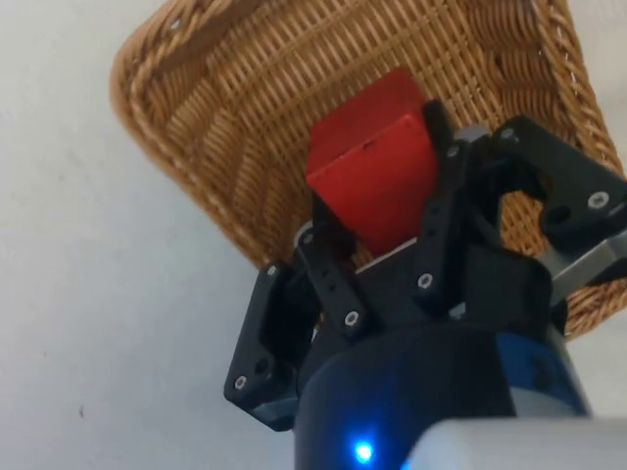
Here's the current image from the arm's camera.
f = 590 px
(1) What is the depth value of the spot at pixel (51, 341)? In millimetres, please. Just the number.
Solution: 441
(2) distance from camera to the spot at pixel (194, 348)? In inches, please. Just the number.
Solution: 17.9
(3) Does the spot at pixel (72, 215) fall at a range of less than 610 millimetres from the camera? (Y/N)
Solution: Y
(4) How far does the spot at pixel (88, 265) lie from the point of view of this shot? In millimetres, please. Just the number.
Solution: 400
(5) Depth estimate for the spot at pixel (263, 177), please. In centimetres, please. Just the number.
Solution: 33.1
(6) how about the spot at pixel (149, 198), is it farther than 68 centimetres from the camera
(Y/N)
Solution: N
